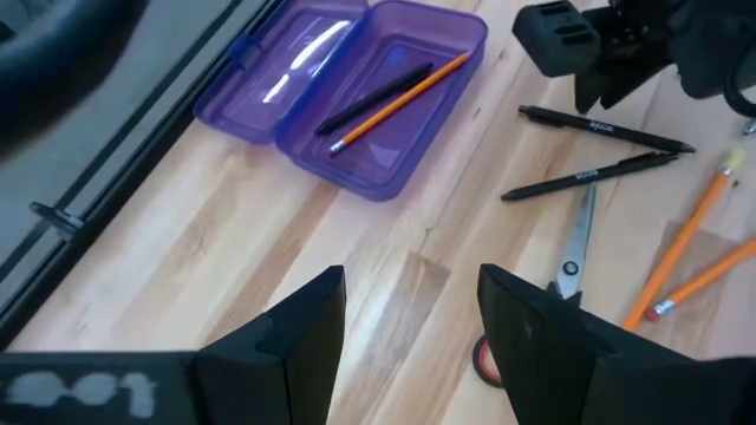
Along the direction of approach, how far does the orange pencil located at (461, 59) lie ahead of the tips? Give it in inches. Estimated 13.1 in.
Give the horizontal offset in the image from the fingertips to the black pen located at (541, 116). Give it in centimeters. Probably 13.9 cm to the right.
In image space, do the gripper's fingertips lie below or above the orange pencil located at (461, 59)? In the picture, the gripper's fingertips are below the orange pencil located at (461, 59).
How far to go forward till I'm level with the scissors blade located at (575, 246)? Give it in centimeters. 18.1 cm in the pointing direction.
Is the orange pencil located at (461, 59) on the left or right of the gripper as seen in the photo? Looks like right.
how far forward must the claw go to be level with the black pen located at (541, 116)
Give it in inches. The black pen located at (541, 116) is 10.6 in ahead.
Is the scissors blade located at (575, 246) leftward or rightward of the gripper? Right, judging by the image.
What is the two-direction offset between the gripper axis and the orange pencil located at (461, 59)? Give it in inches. The sideways and vertical offset from the gripper's axis to the orange pencil located at (461, 59) is 2.9 in to the right and 2.9 in up.
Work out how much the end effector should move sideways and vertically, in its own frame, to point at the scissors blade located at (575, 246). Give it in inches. Aligning the claw with the scissors blade located at (575, 246) in the gripper's own frame takes 5.7 in to the right and 2.8 in down.
